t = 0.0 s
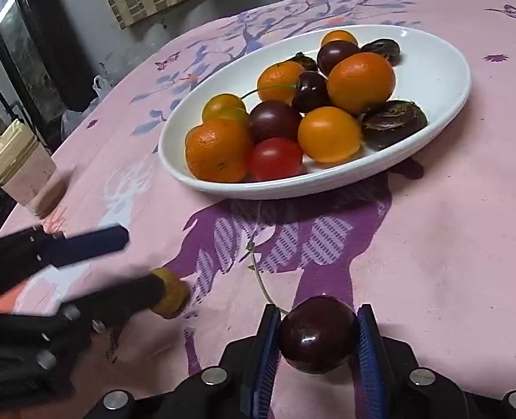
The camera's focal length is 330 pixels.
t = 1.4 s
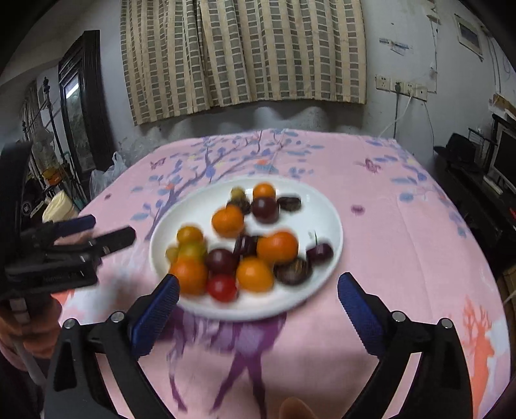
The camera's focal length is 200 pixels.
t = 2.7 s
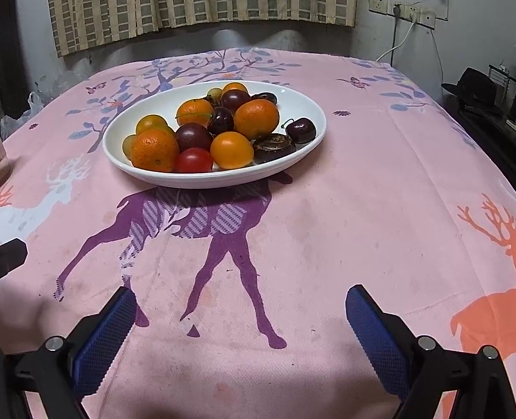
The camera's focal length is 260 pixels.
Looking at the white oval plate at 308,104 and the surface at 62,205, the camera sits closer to the surface at 62,205.
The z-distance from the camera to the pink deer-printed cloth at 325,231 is 197 mm.
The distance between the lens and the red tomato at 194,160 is 214 mm.
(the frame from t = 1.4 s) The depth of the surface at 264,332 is 174 mm.
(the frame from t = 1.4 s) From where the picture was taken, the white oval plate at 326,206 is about 271 mm away.
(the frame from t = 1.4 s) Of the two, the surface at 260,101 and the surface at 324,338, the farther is the surface at 260,101.
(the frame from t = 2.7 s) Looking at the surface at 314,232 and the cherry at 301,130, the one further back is the cherry at 301,130.
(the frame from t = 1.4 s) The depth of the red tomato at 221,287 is 185 mm.
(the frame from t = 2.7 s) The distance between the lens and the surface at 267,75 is 488 mm.
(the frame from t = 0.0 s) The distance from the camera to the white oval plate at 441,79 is 219 mm.
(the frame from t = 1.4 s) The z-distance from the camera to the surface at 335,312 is 179 mm.
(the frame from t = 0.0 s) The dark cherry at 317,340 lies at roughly 104 mm from the camera.
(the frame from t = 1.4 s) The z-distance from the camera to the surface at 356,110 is 858 mm.
